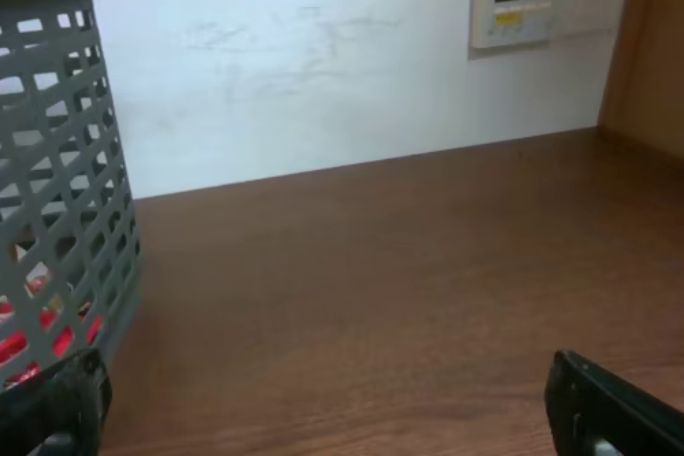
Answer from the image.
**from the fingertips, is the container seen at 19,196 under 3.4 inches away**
No

